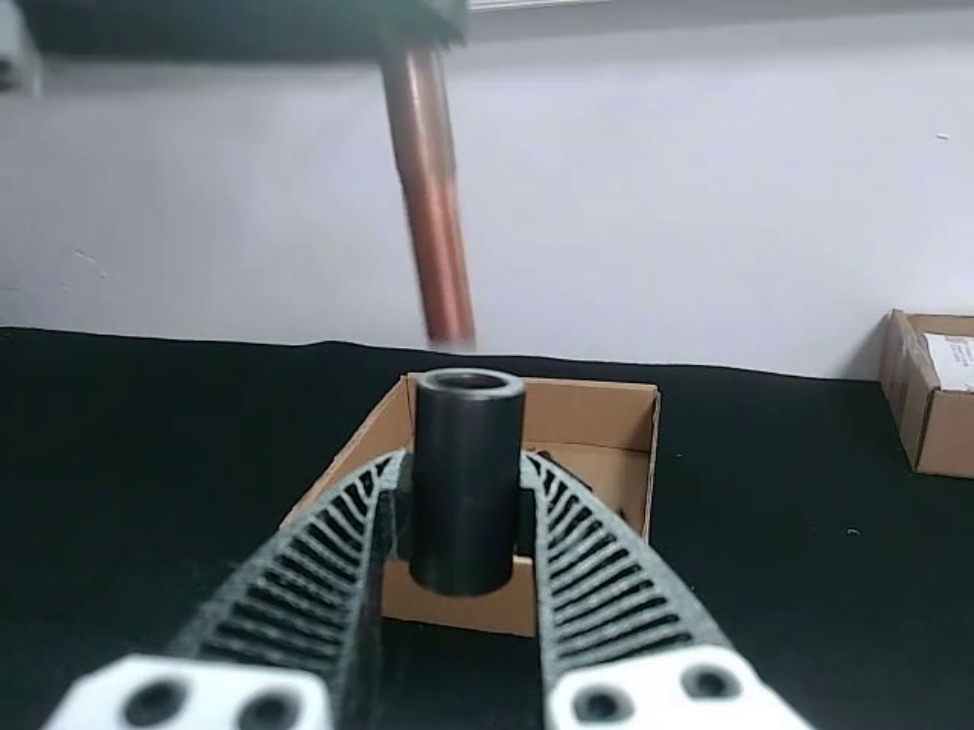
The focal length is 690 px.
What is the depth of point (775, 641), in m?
0.28
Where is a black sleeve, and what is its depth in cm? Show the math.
Location: (464, 479)
Edges: (454, 597), (464, 369)
Span in the image = √((464 - 454)² + (597 - 369)²) = 228 px
Physical span ≈ 4.0 cm
Distance = focal length × physical span / span in the image = 690 × 4.0 / 228 = 12.1 cm
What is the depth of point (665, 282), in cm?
47.8
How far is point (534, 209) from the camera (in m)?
0.48
